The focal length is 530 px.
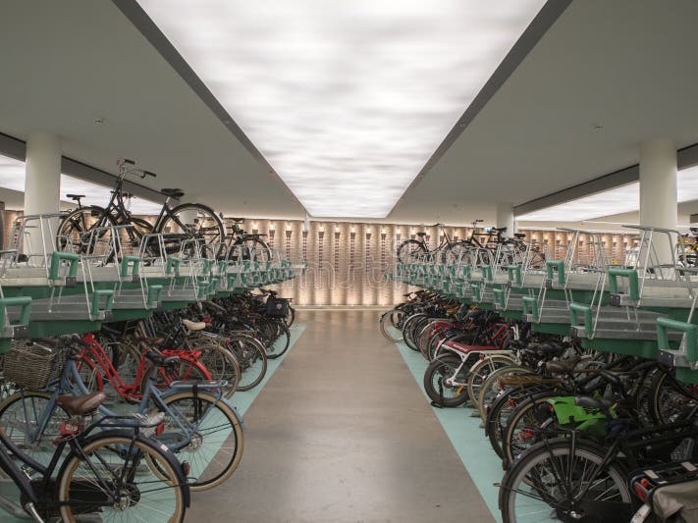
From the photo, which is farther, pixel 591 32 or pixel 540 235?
pixel 540 235

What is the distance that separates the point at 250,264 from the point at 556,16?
18.5ft

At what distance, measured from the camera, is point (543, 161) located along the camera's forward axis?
794 cm

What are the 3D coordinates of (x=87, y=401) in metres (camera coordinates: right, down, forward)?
(-1.25, 0.67, 2.50)

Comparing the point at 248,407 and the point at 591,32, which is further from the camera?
the point at 248,407

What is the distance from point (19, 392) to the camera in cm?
346

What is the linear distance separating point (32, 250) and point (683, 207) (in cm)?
1309

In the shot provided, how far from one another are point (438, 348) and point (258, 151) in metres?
3.91

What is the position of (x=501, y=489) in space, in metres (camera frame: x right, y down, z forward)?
(0.74, 1.12, 2.59)

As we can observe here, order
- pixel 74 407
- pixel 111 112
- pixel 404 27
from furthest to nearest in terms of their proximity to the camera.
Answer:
pixel 111 112, pixel 404 27, pixel 74 407

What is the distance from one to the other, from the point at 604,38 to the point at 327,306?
16.0 metres

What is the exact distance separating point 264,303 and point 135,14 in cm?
745

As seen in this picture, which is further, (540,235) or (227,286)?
(540,235)

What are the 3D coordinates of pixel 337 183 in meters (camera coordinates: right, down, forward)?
(-0.24, -1.56, 10.59)

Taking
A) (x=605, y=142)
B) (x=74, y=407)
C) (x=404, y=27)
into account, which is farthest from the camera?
(x=605, y=142)

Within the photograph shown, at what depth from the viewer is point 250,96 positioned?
5.49 m

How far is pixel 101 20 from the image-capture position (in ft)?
11.6

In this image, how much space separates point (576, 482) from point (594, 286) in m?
1.95

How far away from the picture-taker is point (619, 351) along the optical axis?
2939mm

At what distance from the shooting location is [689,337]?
2.01 m

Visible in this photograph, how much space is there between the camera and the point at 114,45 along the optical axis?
3.93 meters

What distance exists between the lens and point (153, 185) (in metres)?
11.0

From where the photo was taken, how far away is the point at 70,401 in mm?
2499
